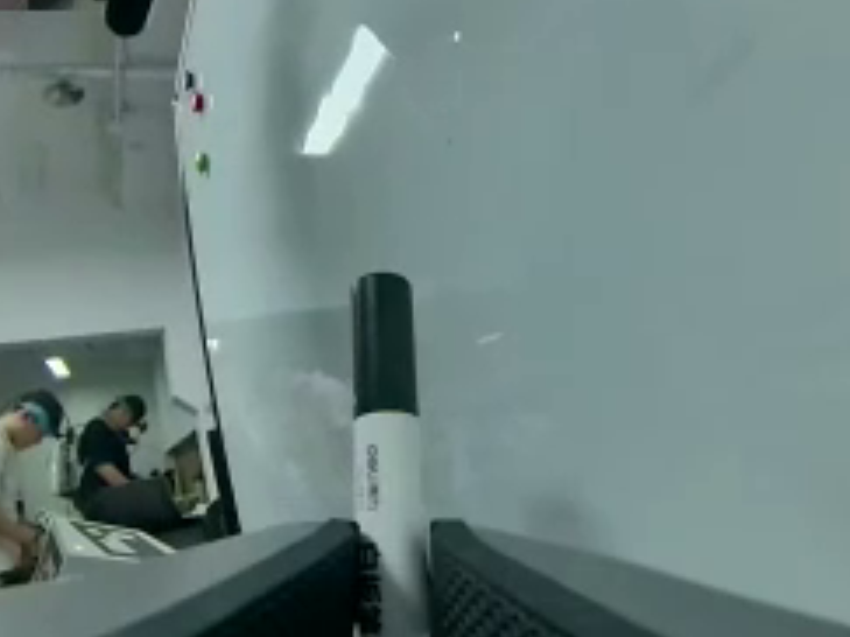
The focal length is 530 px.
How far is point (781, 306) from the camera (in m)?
0.109
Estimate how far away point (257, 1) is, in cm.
42.6
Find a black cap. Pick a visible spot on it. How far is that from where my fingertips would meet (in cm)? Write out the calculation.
Where the fingertips would meet: at (379, 514), depth ≈ 10.7 cm
Black cap: at (386, 386), depth ≈ 12.0 cm
Ahead = object depth - fingertip depth = 12.0 - 10.7 = 1.3 cm
Right of the fingertips ≈ 0.1 cm
Down from the fingertips ≈ -2.5 cm
Total distance = sqrt(ahead^2 + right^2 + down^2) = sqrt(1.3^2 + 0.1^2 + (-2.5)^2) = 2.8 cm
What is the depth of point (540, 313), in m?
0.178
